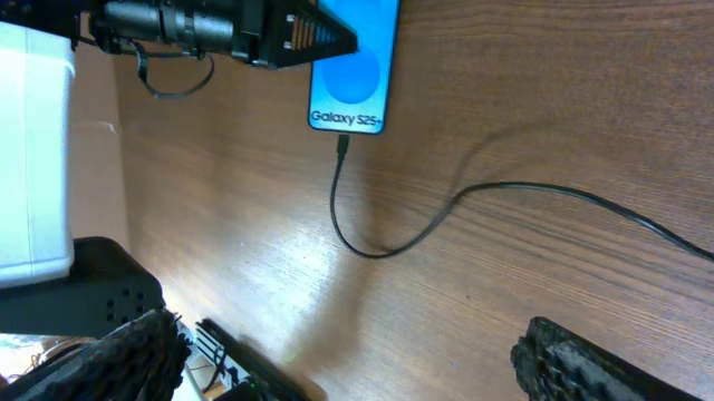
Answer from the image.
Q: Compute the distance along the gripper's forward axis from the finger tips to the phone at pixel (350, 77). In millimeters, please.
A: 299
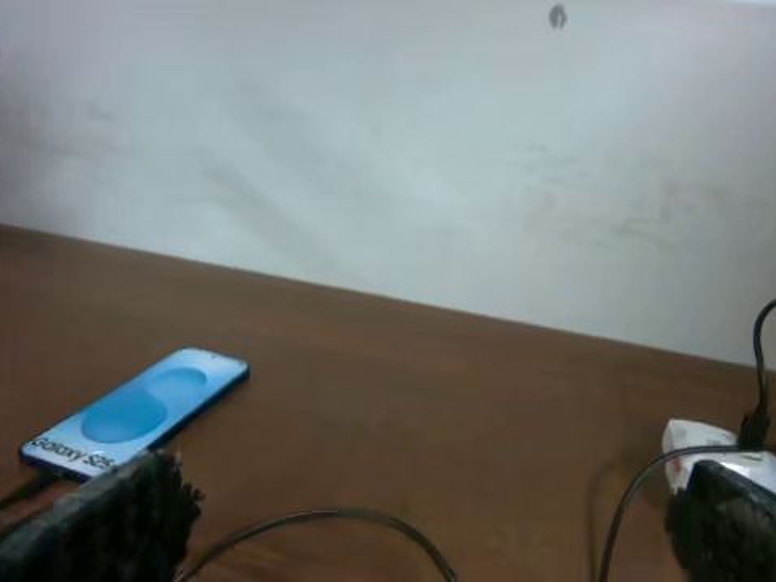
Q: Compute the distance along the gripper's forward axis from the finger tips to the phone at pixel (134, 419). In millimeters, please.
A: 237
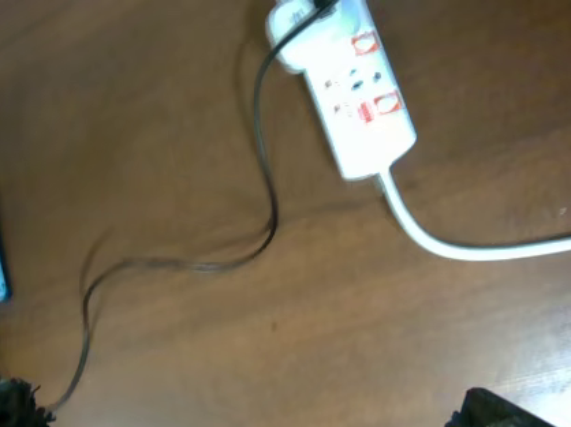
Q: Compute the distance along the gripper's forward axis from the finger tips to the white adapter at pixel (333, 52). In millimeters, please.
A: 339
